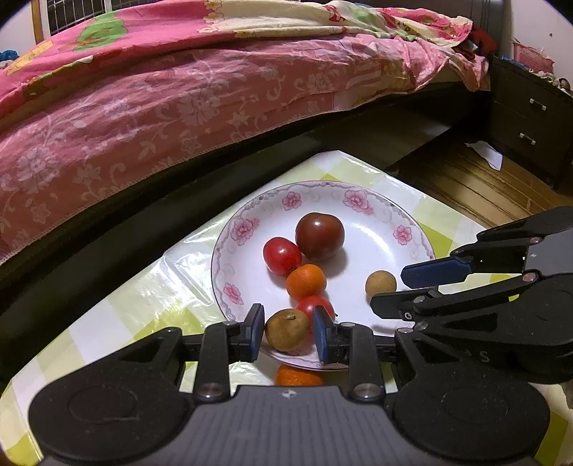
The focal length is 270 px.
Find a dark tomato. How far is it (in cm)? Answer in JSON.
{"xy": [319, 236], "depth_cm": 21.1}
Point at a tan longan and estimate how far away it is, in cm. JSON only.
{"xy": [380, 284], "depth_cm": 19.0}
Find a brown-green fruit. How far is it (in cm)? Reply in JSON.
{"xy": [287, 329], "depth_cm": 15.1}
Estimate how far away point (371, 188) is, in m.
0.300
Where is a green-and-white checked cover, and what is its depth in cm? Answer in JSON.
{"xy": [143, 297], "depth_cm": 21.4}
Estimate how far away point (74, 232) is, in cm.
18.8
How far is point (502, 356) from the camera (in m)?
0.065
